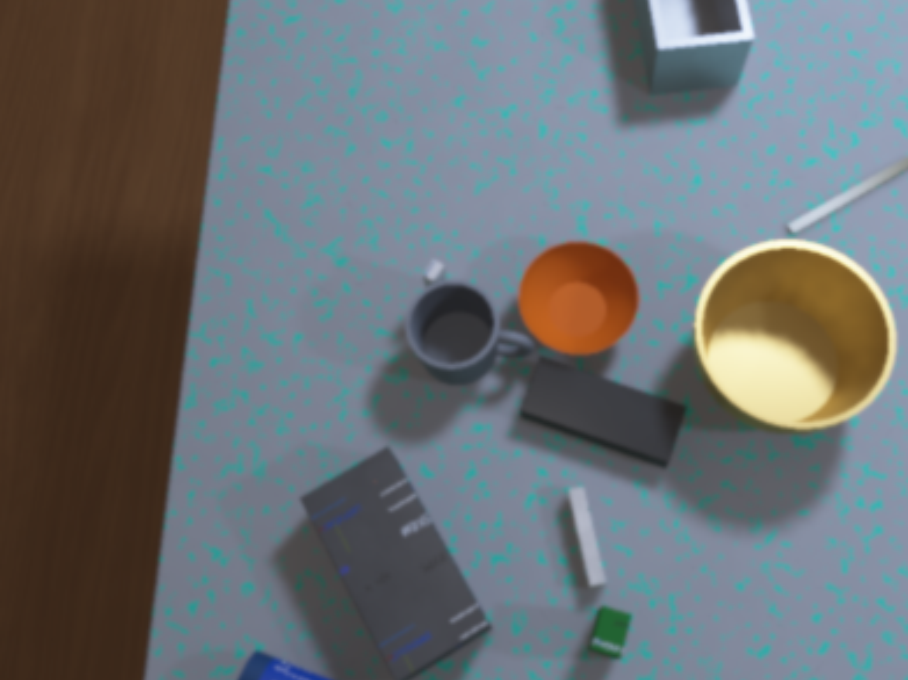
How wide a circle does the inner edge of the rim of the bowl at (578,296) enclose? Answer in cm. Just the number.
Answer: 10
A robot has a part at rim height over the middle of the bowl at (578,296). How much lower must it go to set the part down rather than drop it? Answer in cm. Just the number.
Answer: 3
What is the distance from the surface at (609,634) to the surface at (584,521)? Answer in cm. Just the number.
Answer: 9
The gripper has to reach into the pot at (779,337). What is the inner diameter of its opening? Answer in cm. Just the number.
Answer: 14
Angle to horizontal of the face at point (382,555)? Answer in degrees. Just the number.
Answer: 0
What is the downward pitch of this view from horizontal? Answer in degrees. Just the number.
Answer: 72
